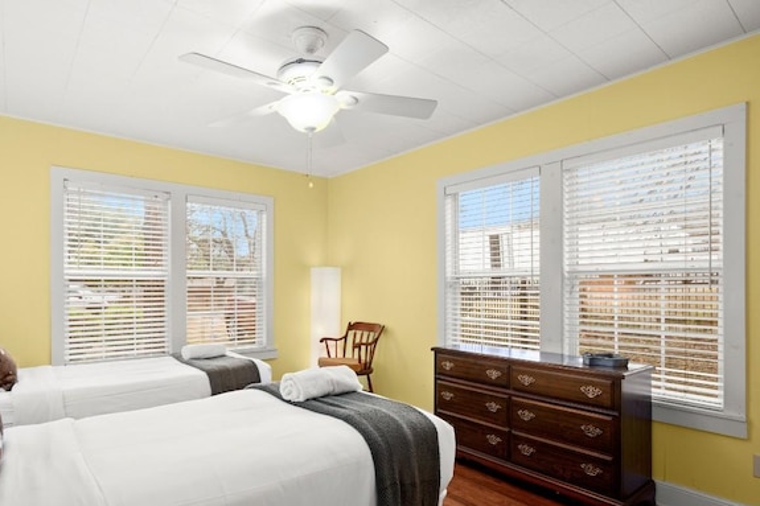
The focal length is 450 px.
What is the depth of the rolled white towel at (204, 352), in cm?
396.8
